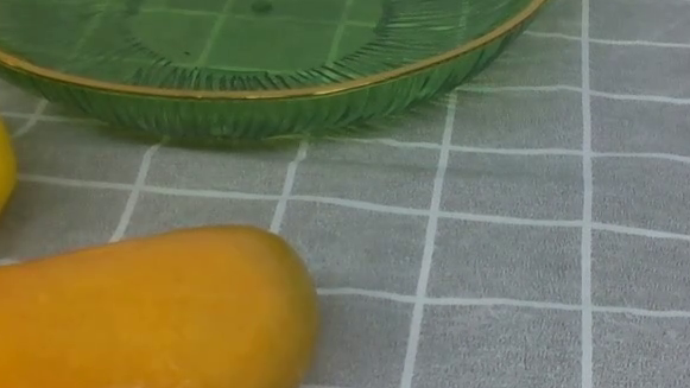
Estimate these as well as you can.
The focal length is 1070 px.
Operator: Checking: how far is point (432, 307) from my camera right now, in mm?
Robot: 307 mm.
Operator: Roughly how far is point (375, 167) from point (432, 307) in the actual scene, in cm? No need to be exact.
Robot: 7 cm.
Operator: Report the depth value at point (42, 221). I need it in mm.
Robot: 342 mm.
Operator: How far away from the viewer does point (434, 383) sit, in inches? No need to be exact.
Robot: 11 in.
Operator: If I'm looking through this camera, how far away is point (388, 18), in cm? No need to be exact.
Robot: 43 cm.
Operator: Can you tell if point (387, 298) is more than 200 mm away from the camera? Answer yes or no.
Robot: Yes.
